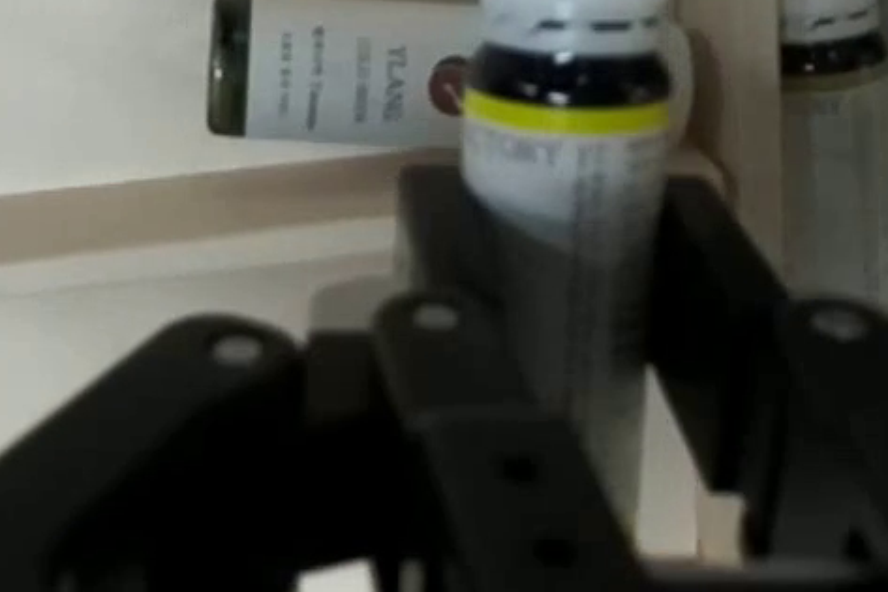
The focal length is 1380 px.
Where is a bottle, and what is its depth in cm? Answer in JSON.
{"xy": [571, 87], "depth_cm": 15.6}
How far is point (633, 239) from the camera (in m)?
0.16
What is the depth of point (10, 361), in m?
0.25
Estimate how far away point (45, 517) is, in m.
0.10
